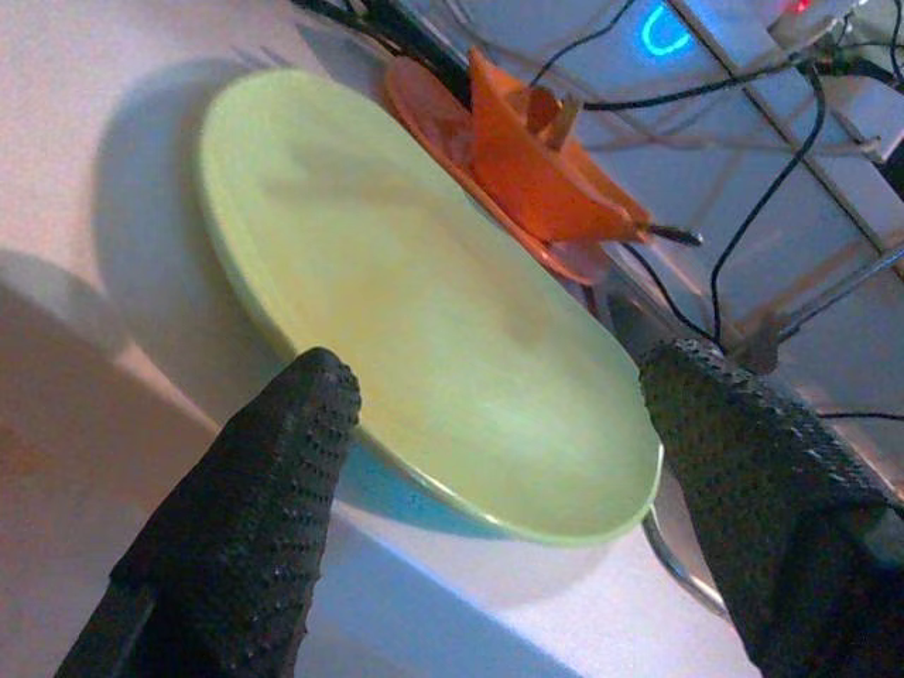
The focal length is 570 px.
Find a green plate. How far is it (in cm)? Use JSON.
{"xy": [425, 312], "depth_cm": 22.8}
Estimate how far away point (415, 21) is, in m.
0.511
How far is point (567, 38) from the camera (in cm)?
52.3
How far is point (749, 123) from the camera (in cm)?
55.0
